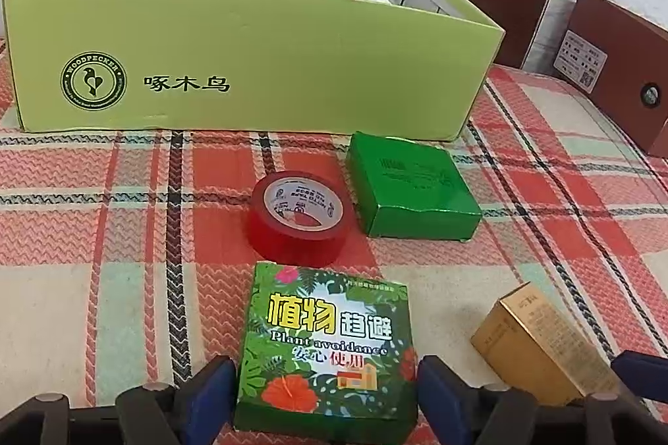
If the green plant-print box seen at x=327, y=347 were pushed to the lime carton seen at x=241, y=78, would it move closer to the viewer or farther from the viewer?
farther

Depth from the camera, the plain green box seen at x=414, y=192 as reference: is the green plant-print box seen at x=327, y=347 closer or farther?
closer

can you tell me if the red tape roll is down or up from the green plant-print box seen at x=327, y=347 in the picture?
up

In which horizontal direction must the gold box seen at x=539, y=354 be translated to be centred in the frame?
left

